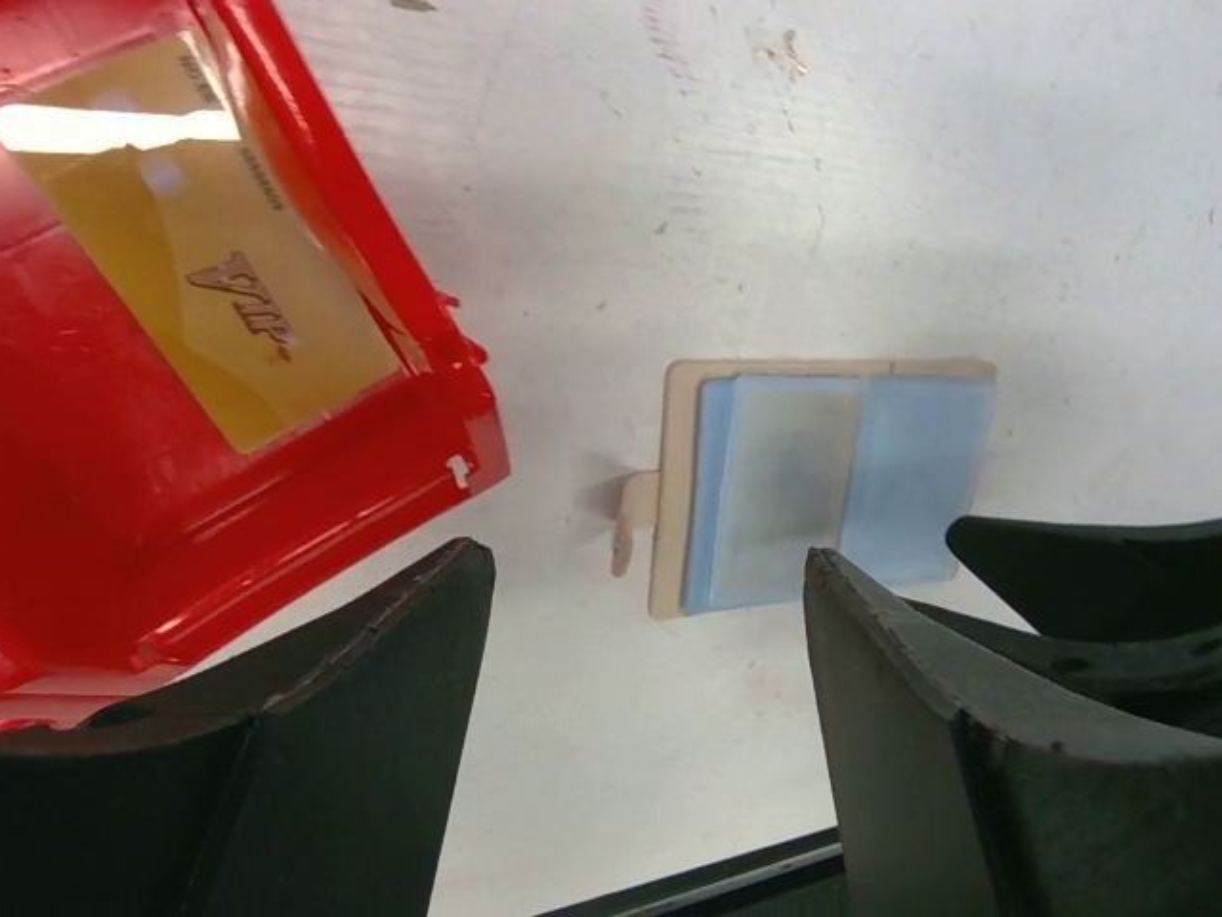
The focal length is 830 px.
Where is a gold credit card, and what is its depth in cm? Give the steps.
Pixel: (126, 142)
Endpoints: (116, 292), (282, 185)
Size in the image = sqrt((282 - 116)^2 + (292 - 185)^2) = 197 px
Physical size: about 5.2 cm
Distance from the camera = focal length * physical size / size in the image = 830 * 5.2 / 197 = 21.9 cm
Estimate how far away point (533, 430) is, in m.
0.29
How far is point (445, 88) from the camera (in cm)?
24.2
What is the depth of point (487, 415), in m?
0.20
